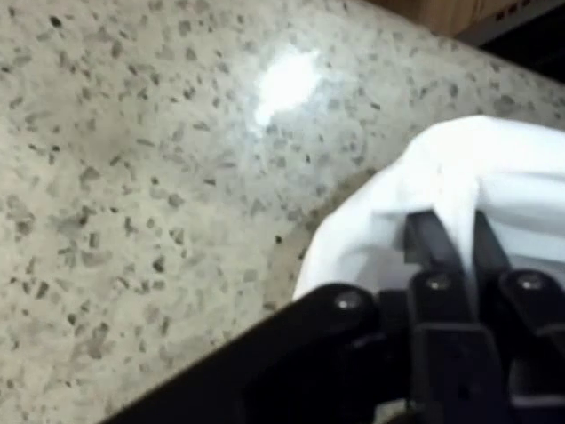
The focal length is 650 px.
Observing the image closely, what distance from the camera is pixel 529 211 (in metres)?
0.163

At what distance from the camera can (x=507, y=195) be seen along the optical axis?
0.161m

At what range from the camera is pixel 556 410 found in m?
0.096

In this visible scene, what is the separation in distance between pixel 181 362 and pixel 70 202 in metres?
0.053

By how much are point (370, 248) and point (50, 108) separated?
0.307 feet

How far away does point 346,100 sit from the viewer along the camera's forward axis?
20.0cm

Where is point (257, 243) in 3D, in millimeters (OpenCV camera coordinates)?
(-7, 9, 192)

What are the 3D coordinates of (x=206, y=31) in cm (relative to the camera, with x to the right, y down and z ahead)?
(-2.2, -5.3, 19.1)

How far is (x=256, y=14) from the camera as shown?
0.638 feet

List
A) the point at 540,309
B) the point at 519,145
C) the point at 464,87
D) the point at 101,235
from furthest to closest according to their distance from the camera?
1. the point at 464,87
2. the point at 101,235
3. the point at 519,145
4. the point at 540,309

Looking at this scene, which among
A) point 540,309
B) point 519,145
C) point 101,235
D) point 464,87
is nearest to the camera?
point 540,309

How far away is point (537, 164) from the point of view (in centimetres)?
16.0

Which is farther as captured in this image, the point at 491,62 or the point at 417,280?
the point at 491,62

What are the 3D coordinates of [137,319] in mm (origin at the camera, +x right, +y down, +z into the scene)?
(-39, 29, 183)

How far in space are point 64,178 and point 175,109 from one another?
0.035 metres

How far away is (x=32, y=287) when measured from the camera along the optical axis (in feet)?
0.582

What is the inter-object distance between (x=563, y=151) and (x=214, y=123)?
96 millimetres

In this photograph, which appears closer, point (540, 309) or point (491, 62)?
point (540, 309)

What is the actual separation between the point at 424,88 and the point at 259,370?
0.132 metres

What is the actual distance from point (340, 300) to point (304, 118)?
3.43 inches

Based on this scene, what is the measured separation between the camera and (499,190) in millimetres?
161

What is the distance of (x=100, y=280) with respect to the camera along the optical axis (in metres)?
0.181

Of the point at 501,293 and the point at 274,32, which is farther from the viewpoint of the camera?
the point at 274,32
